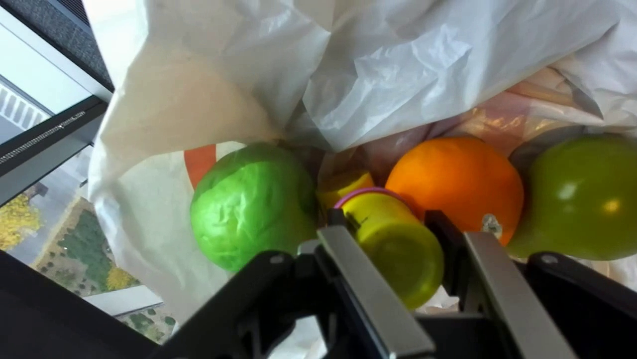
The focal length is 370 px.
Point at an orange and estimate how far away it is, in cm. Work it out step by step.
Location: (452, 176)
Opposite edges: (398, 163), (522, 202)
Span in the image = sqrt((522 - 398)^2 + (202 - 163)^2) = 130 px
Real span: about 6.7 cm
Depth = focal length * real span / span in the image = 370 * 6.7 / 130 = 19.1 cm
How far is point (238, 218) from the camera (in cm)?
17.9
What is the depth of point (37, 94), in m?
1.108
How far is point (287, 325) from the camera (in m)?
0.117
